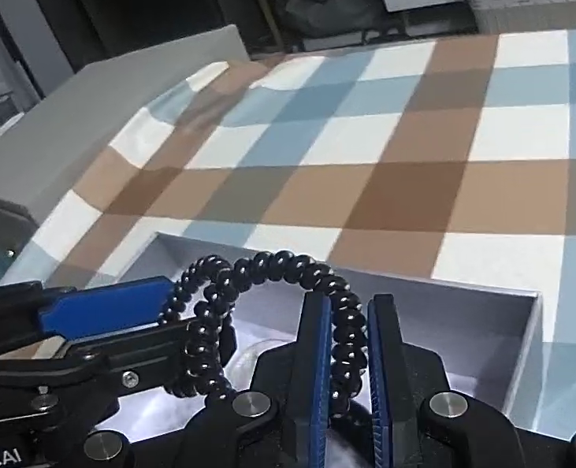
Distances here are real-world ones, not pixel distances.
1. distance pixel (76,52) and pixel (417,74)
That's roughly 269.7 cm.
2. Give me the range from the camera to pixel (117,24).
Maybe 222.2 cm.
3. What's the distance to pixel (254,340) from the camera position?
It's about 23.9 cm away.
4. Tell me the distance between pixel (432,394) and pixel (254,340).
Just about 16.3 cm.
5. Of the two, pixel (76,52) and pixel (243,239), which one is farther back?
Pixel (76,52) is deeper.
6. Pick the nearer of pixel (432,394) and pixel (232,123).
The nearer one is pixel (432,394).
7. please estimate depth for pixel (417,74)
Its depth is about 39.7 cm.
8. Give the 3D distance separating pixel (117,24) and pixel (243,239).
Around 234.0 cm.
